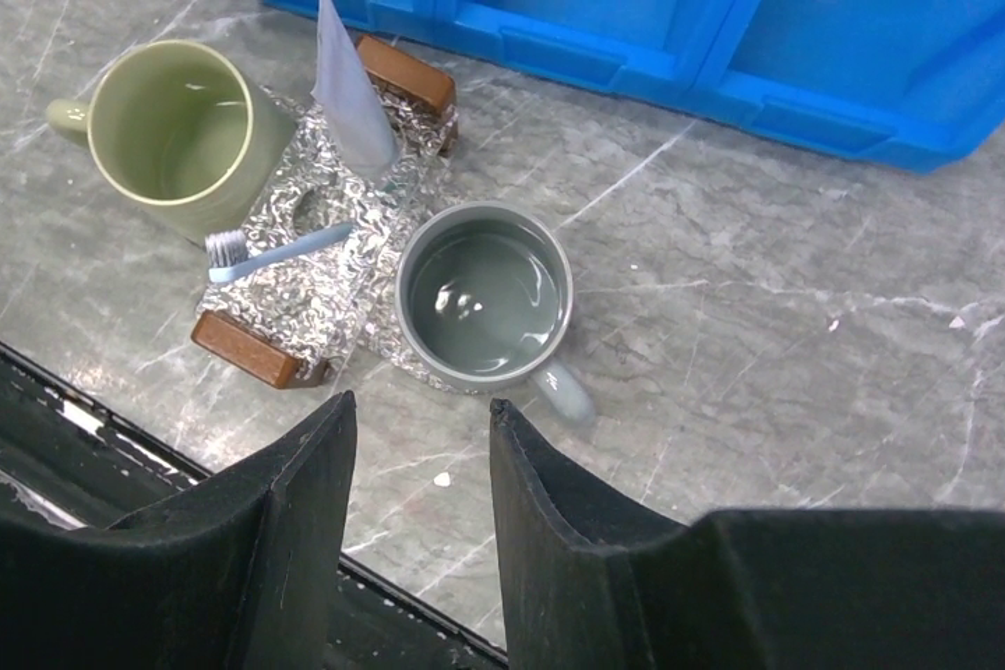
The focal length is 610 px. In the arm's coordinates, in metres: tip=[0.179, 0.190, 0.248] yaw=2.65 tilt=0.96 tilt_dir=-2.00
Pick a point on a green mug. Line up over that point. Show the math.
Green mug: pixel (182, 129)
Going straight down, the gripper lands at: (468, 394)
Error right in the image ≈ -0.181 m
Error up in the image ≈ 0.170 m
Image right, in the arm's axes = (cos(yaw), sin(yaw)) = (cos(2.65), sin(2.65)) = (-0.882, 0.472)
Image up, in the arm's axes = (-sin(yaw), cos(yaw)) = (-0.472, -0.882)
Move = error right × image right + error up × image up = -0.181 × (-0.882, 0.472) + 0.170 × (-0.472, -0.882) = (0.079, -0.235) m
Goal = tip + move = (0.179, 0.190) + (0.079, -0.235) = (0.258, -0.045) m
Length of the move = √(0.079² + (-0.235)²) = 0.248 m
Lined up already (within 0.02 m)? 0.248 ≥ 0.02, so no
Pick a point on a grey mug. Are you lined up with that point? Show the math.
Grey mug: pixel (486, 285)
Going straight down, the gripper lands at: (468, 394)
Error right in the image ≈ 0.012 m
Error up in the image ≈ 0.068 m
Image right, in the arm's axes = (cos(yaw), sin(yaw)) = (cos(2.65), sin(2.65)) = (-0.882, 0.472)
Image up, in the arm's axes = (-sin(yaw), cos(yaw)) = (-0.472, -0.882)
Move = error right × image right + error up × image up = 0.012 × (-0.882, 0.472) + 0.068 × (-0.472, -0.882) = (-0.043, -0.054) m
Goal = tip + move = (0.179, 0.190) + (-0.043, -0.054) = (0.136, 0.136) m
Length of the move = √((-0.043)² + (-0.054)²) = 0.069 m
Lined up (within 0.02 m)? 0.069 ≥ 0.02, so no
